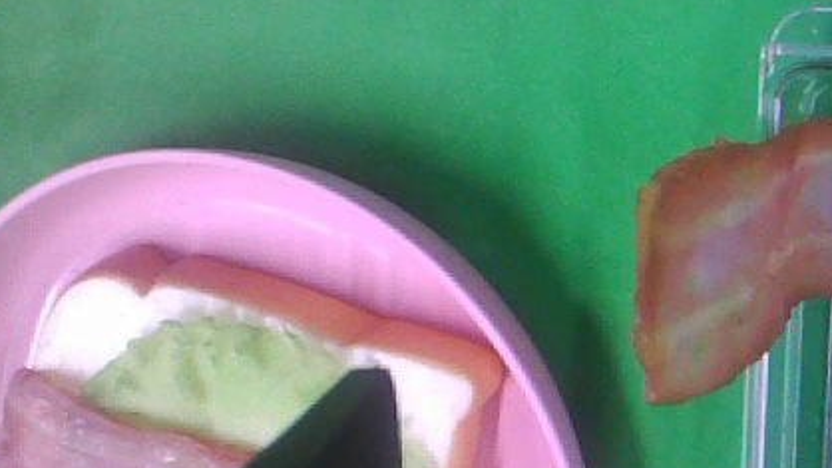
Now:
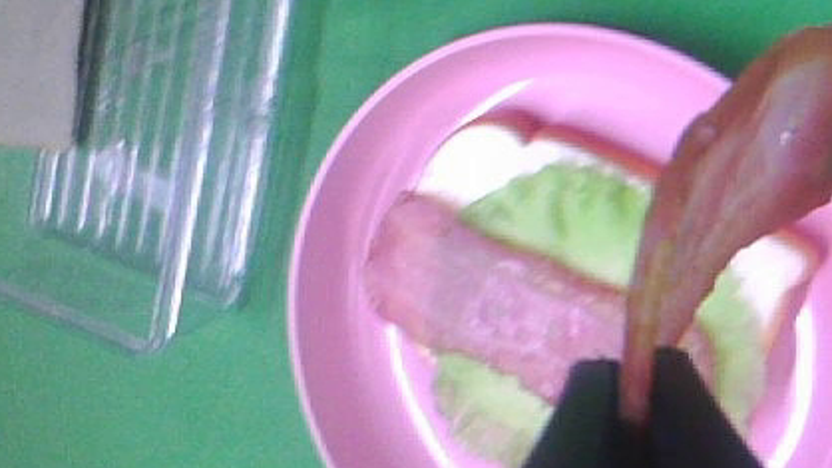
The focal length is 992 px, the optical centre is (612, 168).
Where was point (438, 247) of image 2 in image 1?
[68, 436]
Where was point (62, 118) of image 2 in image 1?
out of view
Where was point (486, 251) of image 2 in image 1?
[118, 434]
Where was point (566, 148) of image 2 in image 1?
[191, 292]
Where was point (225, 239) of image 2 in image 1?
out of view
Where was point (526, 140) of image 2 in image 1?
[144, 290]
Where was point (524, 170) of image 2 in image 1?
[144, 328]
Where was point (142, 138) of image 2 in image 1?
out of view
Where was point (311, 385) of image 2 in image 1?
out of view
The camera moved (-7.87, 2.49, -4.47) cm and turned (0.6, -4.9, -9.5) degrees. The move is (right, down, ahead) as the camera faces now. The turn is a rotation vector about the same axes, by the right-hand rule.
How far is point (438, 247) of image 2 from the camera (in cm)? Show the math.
In image 1: (68, 436)
Lens distortion: small
Without the rotation = (68, 436) rotated by (-0.6, 4.9, 9.5) degrees = (137, 352)
Disparity in x = 137 - 438 = -301 px
Pixels from centre = 137 - 612 = -475 px
Depth = (focal length * move right - pixels from centre * move ahead) / disparity = (992 * (-7.87) - (-475) * (-4.47)) / (-301) = (-7807.04 - 2123.25) / (-301) = -9930.29 / (-301) = 33.0 cm
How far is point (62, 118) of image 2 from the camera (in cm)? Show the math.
In image 1: out of view, so can't triangulate
Depth: about 41.4 cm
